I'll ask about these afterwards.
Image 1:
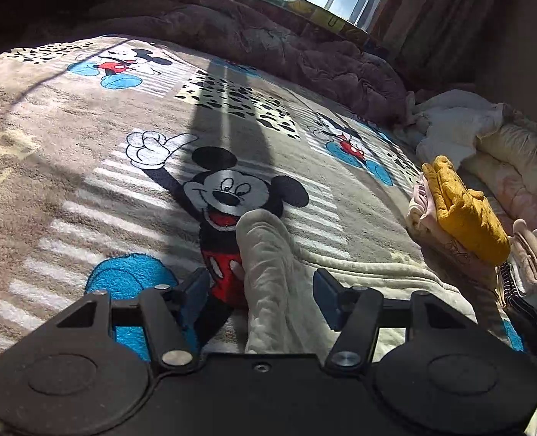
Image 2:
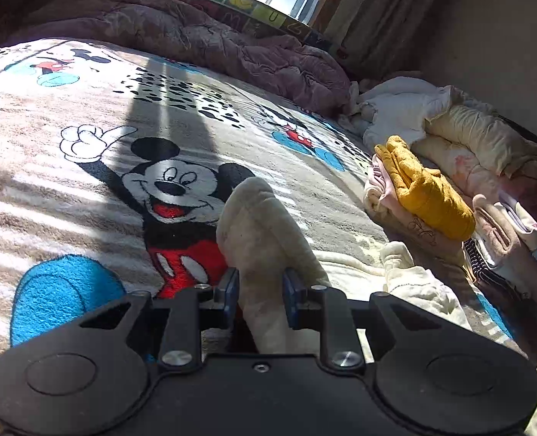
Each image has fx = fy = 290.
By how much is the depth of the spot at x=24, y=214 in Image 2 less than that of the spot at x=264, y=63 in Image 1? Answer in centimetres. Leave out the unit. 92.8
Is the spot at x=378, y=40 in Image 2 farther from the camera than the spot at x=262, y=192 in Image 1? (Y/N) Y.
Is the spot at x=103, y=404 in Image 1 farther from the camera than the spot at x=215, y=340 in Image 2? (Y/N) N.
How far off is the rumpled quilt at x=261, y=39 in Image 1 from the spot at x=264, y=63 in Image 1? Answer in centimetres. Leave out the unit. 14.4
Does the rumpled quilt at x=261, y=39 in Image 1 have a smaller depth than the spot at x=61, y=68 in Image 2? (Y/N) N.
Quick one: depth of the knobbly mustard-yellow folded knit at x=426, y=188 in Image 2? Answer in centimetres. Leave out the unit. 38.9
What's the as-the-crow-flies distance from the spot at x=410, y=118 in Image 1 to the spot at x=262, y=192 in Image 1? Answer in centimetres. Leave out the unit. 118.7
